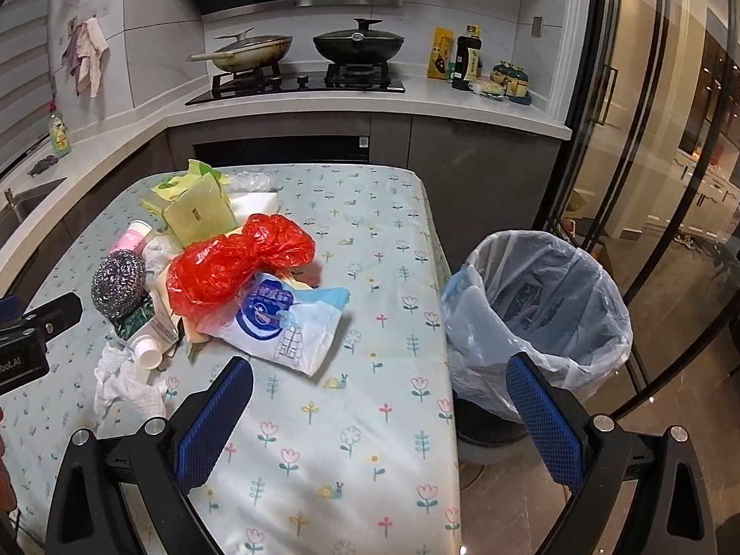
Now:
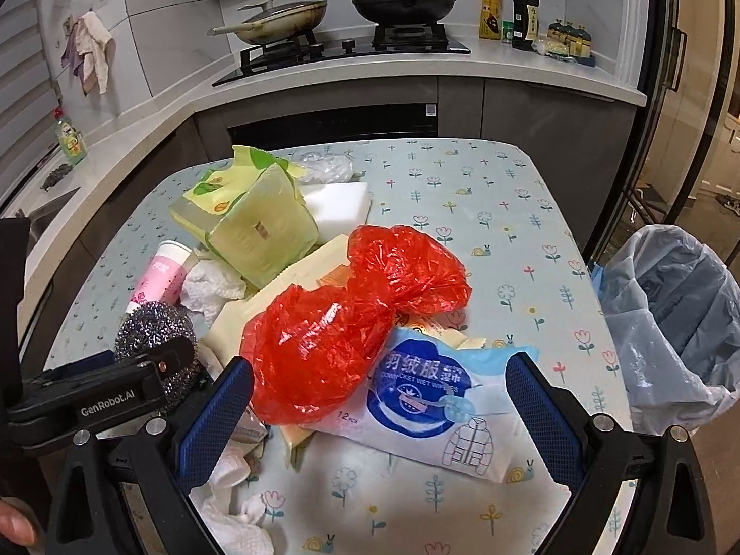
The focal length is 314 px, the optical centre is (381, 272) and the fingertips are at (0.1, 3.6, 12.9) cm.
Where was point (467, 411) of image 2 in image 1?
[290, 320]
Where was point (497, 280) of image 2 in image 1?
[350, 260]
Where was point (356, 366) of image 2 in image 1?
[226, 279]
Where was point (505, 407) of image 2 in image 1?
[316, 321]
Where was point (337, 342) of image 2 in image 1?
[216, 261]
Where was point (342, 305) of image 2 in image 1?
[220, 242]
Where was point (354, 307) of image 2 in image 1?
[227, 245]
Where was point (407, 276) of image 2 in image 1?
[269, 240]
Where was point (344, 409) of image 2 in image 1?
[222, 318]
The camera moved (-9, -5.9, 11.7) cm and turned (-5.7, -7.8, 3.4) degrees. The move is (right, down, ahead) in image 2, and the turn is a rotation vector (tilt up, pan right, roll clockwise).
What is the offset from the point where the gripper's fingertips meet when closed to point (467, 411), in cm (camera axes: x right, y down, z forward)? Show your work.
In image 1: (290, 320)
Lens distortion: too large to triangulate
Estimated depth ≈ 15.9 cm
Right of the camera ≈ 4.8 cm
Down from the camera ≈ 7.8 cm
From the fingertips = (right, down, depth) - fingertips = (4.8, 7.8, 15.9) - (0.1, 3.6, 12.9) = (4.7, 4.2, 3.0) cm
Would closing now pinch that exact spot? no
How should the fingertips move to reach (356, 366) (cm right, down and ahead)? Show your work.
In image 1: (226, 279)
Lens distortion: small
Corrected for the turn = (226, 279) rotated by (5.7, 7.8, -3.4) degrees = (276, 256)
Shift in y = 256 - 366 = -110 px
Pixels from centre = 256 - 272 = -16 px
Depth = (focal length · move down - pixels from centre · move ahead) / shift = (314 · (-5.9) - (-16) · 11.7) / (-110) = (-1852.6 - (-187.2)) / (-110) = -1665.4 / (-110) = 15.1 cm
Right of the camera ≈ -1.3 cm
Down from the camera ≈ 4.7 cm
From the fingertips = (right, down, depth) - fingertips = (-1.3, 4.7, 15.1) - (0.1, 3.6, 12.9) = (-1.4, 1.1, 2.2) cm
Would closing now pinch that exact spot? no
